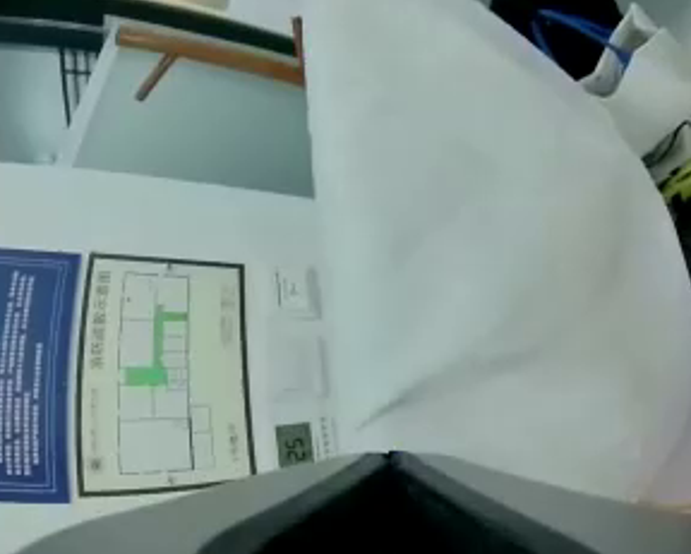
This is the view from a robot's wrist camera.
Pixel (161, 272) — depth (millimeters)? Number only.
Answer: 479
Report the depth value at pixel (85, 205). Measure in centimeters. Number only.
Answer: 46.4
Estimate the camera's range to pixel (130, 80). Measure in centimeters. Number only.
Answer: 100.8
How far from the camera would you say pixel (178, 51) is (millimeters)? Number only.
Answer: 499
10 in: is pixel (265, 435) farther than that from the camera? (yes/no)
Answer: Yes.
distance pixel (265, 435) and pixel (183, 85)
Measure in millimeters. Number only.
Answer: 1146
